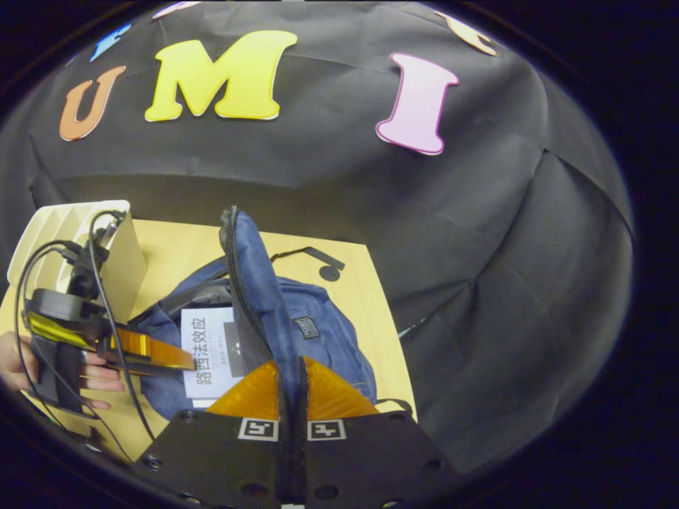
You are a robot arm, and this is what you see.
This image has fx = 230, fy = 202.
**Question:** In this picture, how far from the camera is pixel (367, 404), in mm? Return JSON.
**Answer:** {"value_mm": 84}

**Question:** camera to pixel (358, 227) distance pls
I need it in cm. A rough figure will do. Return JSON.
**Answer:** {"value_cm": 68}

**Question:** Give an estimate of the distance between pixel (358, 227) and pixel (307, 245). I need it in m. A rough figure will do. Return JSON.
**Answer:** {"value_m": 0.16}

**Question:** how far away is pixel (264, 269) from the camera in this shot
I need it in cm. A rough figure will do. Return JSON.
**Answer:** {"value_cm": 13}

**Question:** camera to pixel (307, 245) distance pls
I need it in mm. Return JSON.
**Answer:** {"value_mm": 663}

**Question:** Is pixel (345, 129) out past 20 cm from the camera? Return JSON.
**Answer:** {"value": true}

